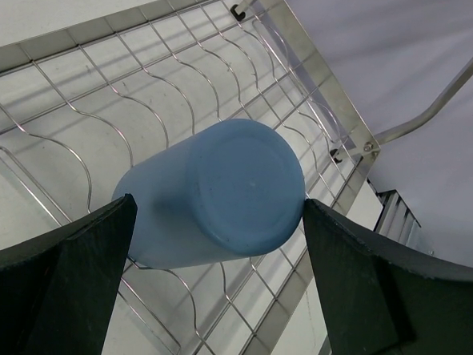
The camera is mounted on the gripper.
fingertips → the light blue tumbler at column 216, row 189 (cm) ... 2.7
